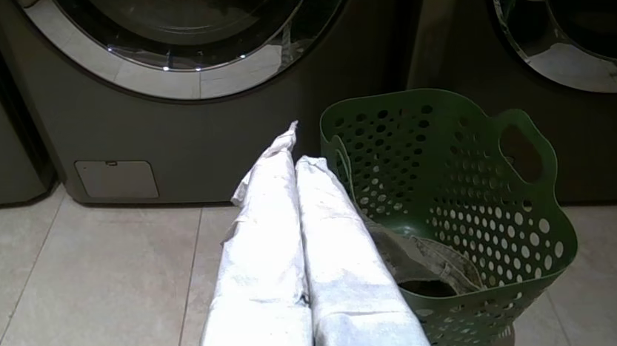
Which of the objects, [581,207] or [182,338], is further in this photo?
[581,207]

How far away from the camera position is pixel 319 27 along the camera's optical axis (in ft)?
2.587

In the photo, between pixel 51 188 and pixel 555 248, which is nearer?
pixel 555 248

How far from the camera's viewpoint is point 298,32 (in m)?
0.787

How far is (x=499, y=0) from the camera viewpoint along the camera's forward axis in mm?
762

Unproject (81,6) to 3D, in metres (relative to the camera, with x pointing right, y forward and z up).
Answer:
(-0.358, 0.725, 0.265)

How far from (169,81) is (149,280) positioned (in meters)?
0.389

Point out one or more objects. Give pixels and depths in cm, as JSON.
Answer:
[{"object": "basket", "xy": [464, 214], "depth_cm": 88.3}]

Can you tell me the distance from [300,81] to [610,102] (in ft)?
1.742

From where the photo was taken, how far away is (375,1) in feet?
2.562

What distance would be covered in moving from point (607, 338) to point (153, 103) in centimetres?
88.6

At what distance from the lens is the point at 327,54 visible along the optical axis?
82.7 cm

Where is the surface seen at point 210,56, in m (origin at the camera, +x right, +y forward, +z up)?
(-0.167, 0.802, 0.198)

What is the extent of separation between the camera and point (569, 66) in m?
0.829

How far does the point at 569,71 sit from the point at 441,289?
0.408m

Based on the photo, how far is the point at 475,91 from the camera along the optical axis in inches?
34.46

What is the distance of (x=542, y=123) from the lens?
3.007 ft
